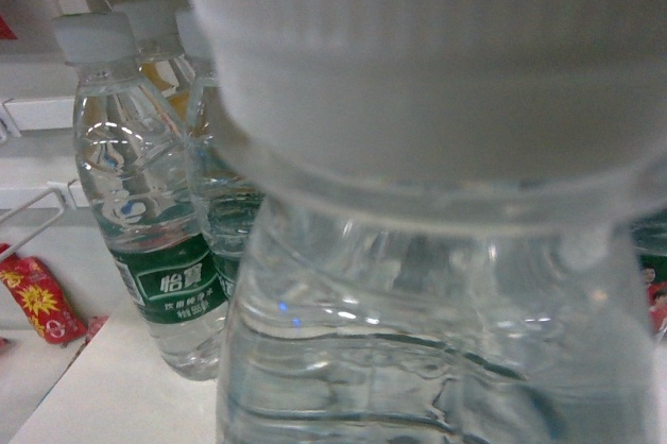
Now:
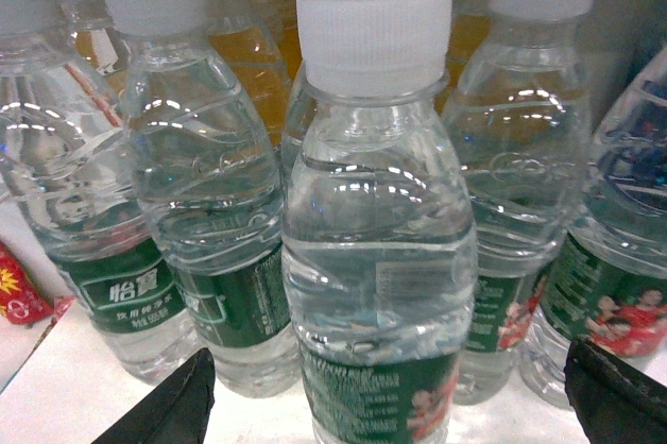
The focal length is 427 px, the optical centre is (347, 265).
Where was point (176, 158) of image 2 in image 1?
[228, 159]
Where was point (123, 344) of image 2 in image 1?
[167, 336]
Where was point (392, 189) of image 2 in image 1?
moved
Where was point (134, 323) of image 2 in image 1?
[179, 313]
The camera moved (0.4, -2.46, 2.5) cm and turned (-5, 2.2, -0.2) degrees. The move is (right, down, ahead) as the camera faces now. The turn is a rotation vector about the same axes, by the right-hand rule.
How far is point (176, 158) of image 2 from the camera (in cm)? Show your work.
Match in image 1: (228, 159)
Lens distortion: small
Without the rotation = (228, 159) rotated by (5, -2.2, 0.2) degrees = (207, 116)
Shift in y = 116 − 158 = -42 px
Pixels from centre = 116 − 265 = -149 px
Depth = (focal length × move down − pixels from centre × move ahead) / shift = (427 × (-2.46) − (-149) × 2.5) / (-42) = (-1050.42 − (-372.5)) / (-42) = -677.92 / (-42) = 16.1 cm
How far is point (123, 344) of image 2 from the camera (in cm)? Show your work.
Match in image 1: (167, 336)
Lens distortion: small
Without the rotation = (167, 336) rotated by (5, -2.2, 0.2) degrees = (149, 298)
Shift in y = 298 − 344 = -46 px
Pixels from centre = 298 − 265 = 33 px
Depth = (focal length × move down − pixels from centre × move ahead) / shift = (427 × (-2.46) − 33 × 2.5) / (-46) = (-1050.42 − 82.5) / (-46) = -1132.92 / (-46) = 24.6 cm
